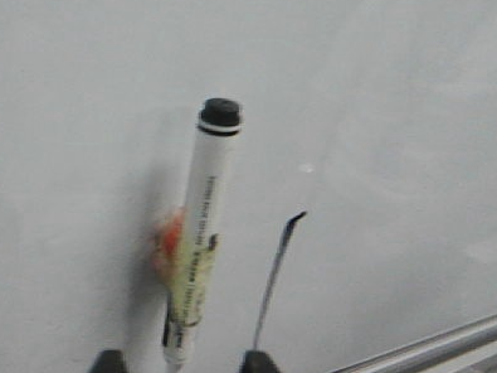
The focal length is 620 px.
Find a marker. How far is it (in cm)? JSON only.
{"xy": [219, 117], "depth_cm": 21.2}
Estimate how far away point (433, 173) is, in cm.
34.7
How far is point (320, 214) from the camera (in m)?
0.308
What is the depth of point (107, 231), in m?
0.234
